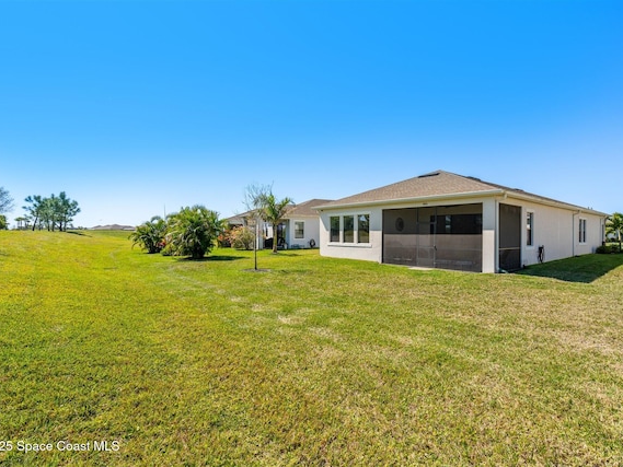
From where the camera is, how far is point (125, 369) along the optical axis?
342 centimetres

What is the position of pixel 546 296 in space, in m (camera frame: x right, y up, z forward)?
(5.65, -1.53, 6.92)

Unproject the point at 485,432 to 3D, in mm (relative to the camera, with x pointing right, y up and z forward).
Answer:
(1403, -1604, 2342)

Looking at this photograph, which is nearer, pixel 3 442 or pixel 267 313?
pixel 3 442

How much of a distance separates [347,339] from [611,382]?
9.81ft

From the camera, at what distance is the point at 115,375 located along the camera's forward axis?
3.26m

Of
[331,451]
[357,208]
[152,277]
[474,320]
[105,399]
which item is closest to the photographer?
[331,451]

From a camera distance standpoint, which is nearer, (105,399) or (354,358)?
(105,399)

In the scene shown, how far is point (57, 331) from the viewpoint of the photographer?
14.6 feet

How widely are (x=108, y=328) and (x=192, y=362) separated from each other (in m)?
2.03

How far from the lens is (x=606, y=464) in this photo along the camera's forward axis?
78.6 inches

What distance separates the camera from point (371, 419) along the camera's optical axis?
2532 millimetres

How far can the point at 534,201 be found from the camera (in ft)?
39.3

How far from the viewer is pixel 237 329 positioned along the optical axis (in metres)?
4.84

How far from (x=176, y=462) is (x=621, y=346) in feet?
18.5

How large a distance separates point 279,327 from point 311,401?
221cm

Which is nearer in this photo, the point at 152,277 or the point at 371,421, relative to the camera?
the point at 371,421

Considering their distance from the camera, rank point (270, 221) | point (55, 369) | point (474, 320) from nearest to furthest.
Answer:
point (55, 369)
point (474, 320)
point (270, 221)

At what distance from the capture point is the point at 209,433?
2.37 meters

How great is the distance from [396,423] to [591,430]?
62.0 inches

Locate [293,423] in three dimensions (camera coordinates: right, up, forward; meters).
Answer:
(-0.14, -1.59, 2.49)

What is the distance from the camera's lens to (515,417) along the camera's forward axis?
99.2 inches

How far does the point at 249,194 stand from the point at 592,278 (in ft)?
81.6
